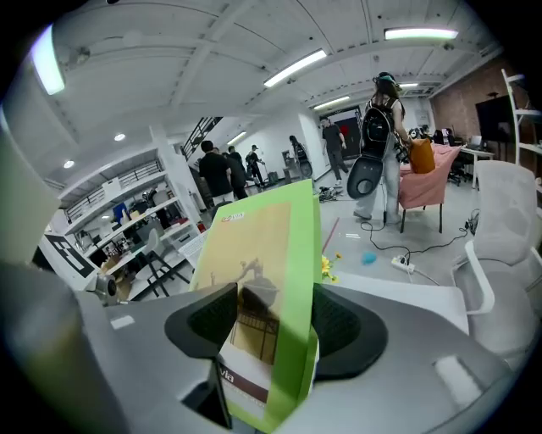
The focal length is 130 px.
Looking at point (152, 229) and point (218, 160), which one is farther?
point (218, 160)

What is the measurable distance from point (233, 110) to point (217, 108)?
49.6 cm

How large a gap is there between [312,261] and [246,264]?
6.5cm

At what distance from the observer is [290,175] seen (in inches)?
178.06

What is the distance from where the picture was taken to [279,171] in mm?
4827

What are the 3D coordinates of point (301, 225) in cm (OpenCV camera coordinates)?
(2.9, 0.5, 11.7)

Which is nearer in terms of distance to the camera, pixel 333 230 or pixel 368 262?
pixel 368 262

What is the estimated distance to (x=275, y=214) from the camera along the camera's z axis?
0.134 metres

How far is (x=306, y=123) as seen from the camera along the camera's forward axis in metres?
3.768

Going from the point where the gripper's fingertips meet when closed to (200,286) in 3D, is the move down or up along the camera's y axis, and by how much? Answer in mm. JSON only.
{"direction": "down", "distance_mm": 29}

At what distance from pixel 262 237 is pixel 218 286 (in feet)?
0.201

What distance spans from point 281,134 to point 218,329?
4.977 meters

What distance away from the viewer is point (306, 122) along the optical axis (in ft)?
12.276

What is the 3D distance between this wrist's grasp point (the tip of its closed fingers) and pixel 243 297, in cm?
2.8

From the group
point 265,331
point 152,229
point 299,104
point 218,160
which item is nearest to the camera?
point 265,331

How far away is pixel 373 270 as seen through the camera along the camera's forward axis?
2.714 feet

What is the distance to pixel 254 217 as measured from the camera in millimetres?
145

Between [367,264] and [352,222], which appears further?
[352,222]

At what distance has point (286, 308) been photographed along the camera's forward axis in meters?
0.093

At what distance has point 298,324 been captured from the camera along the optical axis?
3.24 inches

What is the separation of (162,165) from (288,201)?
2.715 meters

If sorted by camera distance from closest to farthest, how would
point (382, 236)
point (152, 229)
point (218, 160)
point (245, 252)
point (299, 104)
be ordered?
point (245, 252), point (382, 236), point (152, 229), point (218, 160), point (299, 104)

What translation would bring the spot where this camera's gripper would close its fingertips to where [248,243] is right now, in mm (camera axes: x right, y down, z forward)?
(-17, -28, 27)

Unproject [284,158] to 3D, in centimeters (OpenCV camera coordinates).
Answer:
(50.3, -221.1, 431.1)

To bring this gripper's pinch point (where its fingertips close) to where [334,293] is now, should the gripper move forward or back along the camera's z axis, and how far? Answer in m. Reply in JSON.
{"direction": "back", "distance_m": 0.031}

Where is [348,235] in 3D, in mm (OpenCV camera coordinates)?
(887, 168, 1330)

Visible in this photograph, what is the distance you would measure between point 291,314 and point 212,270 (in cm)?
10.2
